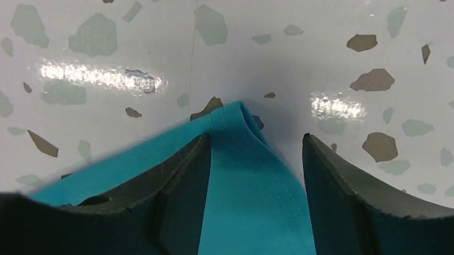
**Under 0.038 m from my fingertips to the teal cloth at [256, 245]? True or false?**
False

